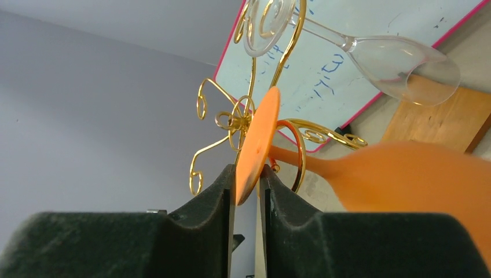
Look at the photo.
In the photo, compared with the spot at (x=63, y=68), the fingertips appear lower.
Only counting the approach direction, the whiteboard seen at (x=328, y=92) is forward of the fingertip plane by 29.7 cm.
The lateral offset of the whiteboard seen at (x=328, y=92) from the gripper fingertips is 15.2 cm to the right.
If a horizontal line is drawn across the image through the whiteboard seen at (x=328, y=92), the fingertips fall below it.
